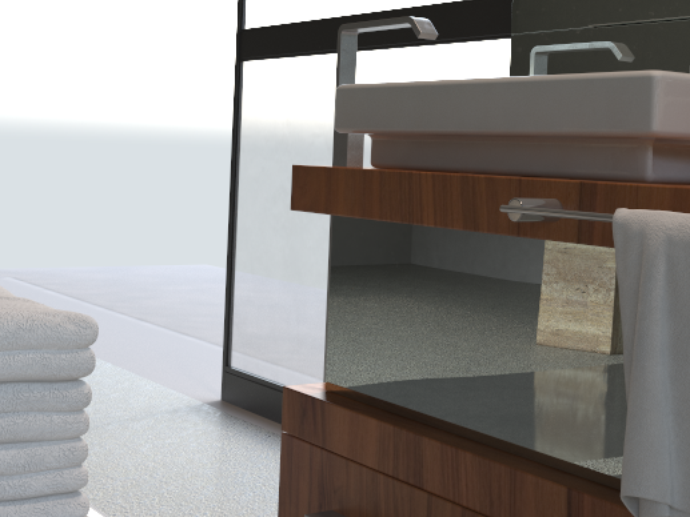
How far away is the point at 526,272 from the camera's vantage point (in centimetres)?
170

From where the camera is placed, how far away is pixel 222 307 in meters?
5.54

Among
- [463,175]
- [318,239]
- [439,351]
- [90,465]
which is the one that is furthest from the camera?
[318,239]

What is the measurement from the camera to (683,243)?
4.25 ft

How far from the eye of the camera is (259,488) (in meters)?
2.62

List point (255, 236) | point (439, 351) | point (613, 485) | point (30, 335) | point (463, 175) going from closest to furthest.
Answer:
point (30, 335)
point (613, 485)
point (463, 175)
point (439, 351)
point (255, 236)

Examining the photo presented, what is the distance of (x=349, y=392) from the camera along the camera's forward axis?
6.82 feet

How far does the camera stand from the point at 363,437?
6.43 feet

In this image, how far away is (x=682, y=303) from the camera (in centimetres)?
130

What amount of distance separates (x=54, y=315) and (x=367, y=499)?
4.44ft

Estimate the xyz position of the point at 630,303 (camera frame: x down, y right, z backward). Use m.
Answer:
(0.05, 0.33, -1.36)

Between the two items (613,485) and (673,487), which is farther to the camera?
(613,485)

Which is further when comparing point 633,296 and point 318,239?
point 318,239

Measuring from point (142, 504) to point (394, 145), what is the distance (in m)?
0.95

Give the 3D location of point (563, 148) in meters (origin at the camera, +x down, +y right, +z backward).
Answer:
(-0.16, 0.32, -1.72)

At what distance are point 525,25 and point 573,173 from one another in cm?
68

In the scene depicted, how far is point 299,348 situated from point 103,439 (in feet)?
17.8

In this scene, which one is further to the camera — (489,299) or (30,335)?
(489,299)

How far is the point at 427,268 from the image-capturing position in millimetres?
1891

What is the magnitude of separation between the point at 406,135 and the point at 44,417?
141 centimetres

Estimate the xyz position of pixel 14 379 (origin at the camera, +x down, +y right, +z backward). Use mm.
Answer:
(65, -179, -649)

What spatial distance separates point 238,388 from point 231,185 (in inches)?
22.8

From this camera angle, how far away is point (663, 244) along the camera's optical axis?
4.32 ft
